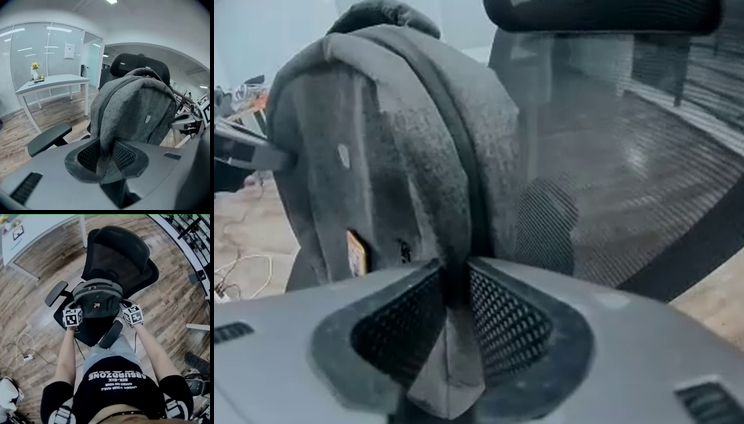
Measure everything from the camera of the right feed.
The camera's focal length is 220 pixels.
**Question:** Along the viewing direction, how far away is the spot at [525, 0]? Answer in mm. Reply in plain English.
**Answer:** Roughly 232 mm from the viewpoint.

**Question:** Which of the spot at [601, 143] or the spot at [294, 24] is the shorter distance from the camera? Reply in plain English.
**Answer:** The spot at [601, 143], I think.

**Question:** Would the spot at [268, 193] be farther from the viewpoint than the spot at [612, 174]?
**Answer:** yes

